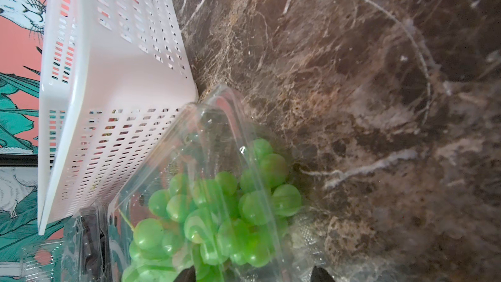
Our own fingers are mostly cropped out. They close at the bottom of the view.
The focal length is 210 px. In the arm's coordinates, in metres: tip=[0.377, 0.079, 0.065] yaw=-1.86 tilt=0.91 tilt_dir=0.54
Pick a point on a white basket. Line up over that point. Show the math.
White basket: at (118, 87)
Going straight down, the gripper lands at: (309, 250)
Error right in the image ≈ -0.095 m
Error up in the image ≈ 0.100 m
Image right, in the arm's axes = (cos(yaw), sin(yaw)) = (cos(-1.86), sin(-1.86)) = (-0.285, -0.958)
Image up, in the arm's axes = (-sin(yaw), cos(yaw)) = (0.958, -0.285)
Move = error right × image right + error up × image up = -0.095 × (-0.285, -0.958) + 0.100 × (0.958, -0.285) = (0.123, 0.063) m
Goal = tip + move = (0.377, 0.079) + (0.123, 0.063) = (0.500, 0.142) m
Length of the move = √(0.123² + 0.063²) = 0.138 m
Lined up already (within 0.02 m)? 0.138 ≥ 0.02, so no
